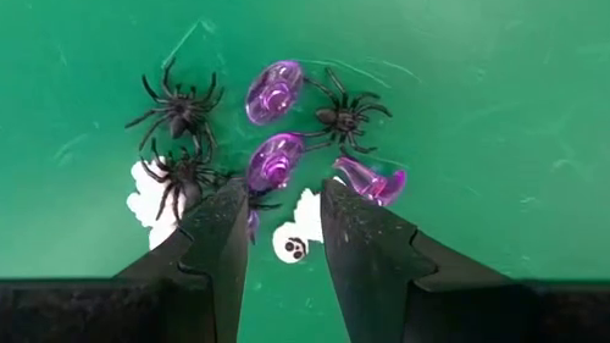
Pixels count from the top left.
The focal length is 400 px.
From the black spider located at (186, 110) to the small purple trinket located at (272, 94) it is 30mm.
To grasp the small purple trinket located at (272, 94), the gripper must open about 15mm.
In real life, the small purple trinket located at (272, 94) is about 25mm long.
